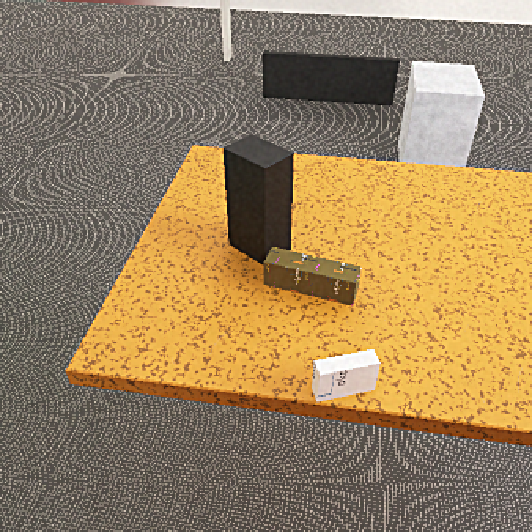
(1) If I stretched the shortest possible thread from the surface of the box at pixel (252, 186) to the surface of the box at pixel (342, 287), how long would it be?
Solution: about 1.0 centimeters
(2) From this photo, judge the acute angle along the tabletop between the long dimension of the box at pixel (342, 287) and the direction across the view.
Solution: about 20 degrees
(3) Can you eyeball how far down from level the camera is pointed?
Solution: about 41 degrees
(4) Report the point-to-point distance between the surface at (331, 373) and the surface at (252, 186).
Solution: about 28.0 centimeters
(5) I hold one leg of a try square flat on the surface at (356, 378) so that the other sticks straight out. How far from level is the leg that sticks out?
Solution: about 0 degrees
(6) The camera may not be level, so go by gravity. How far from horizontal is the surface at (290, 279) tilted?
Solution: about 90 degrees
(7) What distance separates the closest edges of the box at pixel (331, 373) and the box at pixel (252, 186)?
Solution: about 22.6 centimeters
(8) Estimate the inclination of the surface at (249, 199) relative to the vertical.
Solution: about 0 degrees
